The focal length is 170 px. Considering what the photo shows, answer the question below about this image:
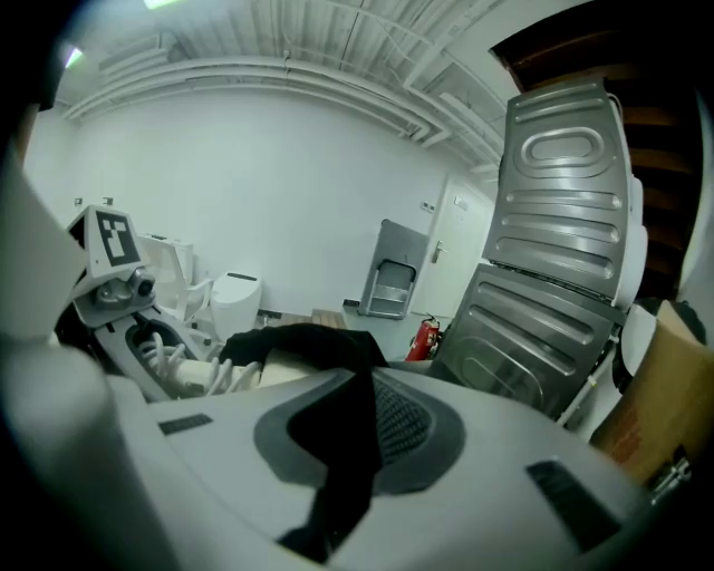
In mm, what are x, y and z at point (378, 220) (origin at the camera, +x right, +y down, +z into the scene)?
(186, -747, 1908)

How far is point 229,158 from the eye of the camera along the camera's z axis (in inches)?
47.93

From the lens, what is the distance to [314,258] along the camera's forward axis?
181.2 cm

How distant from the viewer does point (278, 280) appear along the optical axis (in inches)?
69.26

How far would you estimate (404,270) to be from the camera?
6.489 feet

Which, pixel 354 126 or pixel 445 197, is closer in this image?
pixel 354 126

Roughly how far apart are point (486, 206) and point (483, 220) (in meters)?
0.253

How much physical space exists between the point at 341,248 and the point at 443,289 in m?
1.725

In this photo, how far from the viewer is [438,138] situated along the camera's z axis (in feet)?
4.902

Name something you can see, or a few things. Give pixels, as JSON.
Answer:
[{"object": "bag", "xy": [348, 446]}]

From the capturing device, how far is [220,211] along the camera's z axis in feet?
4.436

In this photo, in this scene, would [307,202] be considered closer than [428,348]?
No

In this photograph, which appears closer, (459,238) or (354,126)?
(354,126)

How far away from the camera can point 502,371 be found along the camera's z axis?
1.375ft

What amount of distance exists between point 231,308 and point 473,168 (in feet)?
11.284

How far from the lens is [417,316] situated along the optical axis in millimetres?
2432

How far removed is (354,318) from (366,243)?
2.892 feet

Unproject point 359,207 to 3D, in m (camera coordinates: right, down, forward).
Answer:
(-0.036, -0.853, 1.802)
